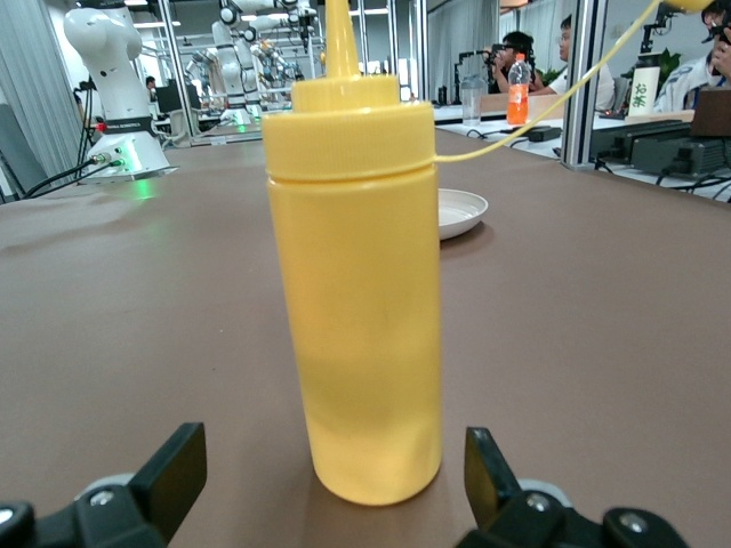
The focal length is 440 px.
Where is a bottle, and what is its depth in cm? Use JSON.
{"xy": [351, 187], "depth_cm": 13.4}
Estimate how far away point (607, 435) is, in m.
0.217
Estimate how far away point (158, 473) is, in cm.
11.7
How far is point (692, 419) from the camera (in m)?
0.222
